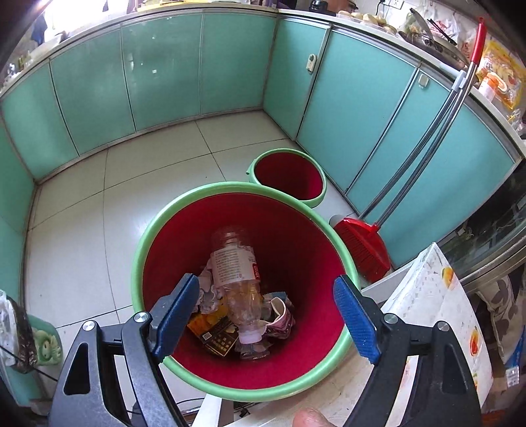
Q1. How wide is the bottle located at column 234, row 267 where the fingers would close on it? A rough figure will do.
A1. roughly 5 cm

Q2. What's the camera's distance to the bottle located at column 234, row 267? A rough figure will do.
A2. roughly 28 cm

